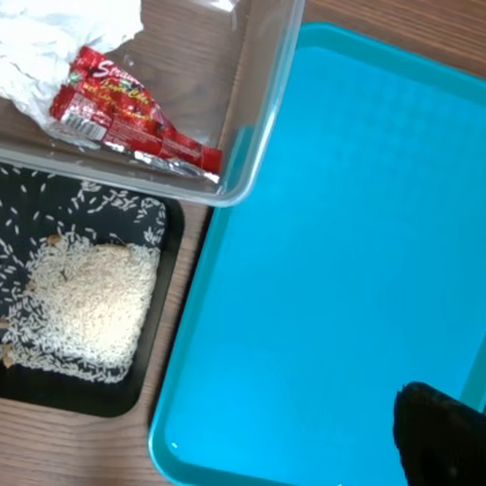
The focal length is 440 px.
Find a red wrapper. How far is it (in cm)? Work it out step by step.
Location: (103, 105)
Endpoints: (68, 80), (218, 171)
Size in the image = √((218 − 68)² + (171 − 80)²) = 175 px
Real size ≈ 12.7 cm
Distance = focal length × real size / size in the image = 440 × 12.7 / 175 = 31.9 cm
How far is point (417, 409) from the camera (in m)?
0.09
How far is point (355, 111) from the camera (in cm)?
36.8
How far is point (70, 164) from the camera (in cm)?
27.6
